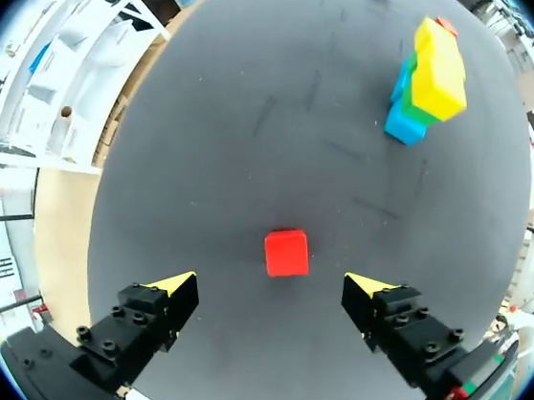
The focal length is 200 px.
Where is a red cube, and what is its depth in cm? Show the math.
Pixel: (286, 255)
Edge pixels: (285, 231), (288, 276)
Size in the image = sqrt((288 - 285)^2 + (276 - 231)^2) = 45 px
Real size: about 3.4 cm
Distance from the camera = focal length * real size / size in the image = 200 * 3.4 / 45 = 15.1 cm
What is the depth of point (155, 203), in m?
0.186
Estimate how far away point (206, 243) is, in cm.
17.9
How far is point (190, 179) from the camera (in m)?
0.181
